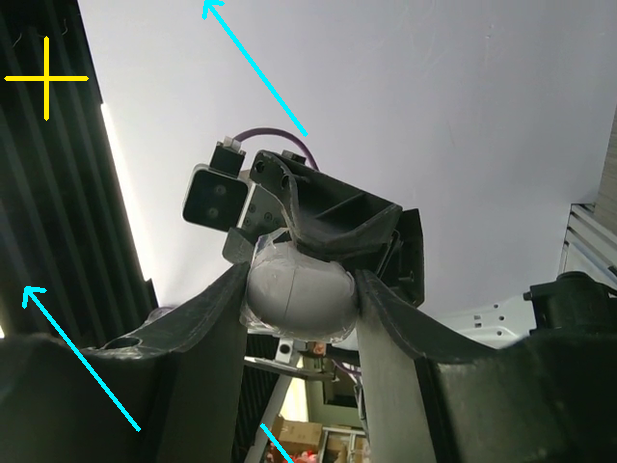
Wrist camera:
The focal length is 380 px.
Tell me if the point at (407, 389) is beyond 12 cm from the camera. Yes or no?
No.

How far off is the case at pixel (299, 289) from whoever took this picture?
12.4 cm.

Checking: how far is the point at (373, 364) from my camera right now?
10.6 cm.

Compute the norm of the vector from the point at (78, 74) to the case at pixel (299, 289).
248.5 cm.

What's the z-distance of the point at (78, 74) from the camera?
206.5 cm.

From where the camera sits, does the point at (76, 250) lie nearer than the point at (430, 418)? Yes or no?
No.

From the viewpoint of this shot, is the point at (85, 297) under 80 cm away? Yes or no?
No.

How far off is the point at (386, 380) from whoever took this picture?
9.0 cm.

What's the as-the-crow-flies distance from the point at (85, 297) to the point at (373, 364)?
225.3 cm.

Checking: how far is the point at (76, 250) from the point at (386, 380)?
222.4 cm.

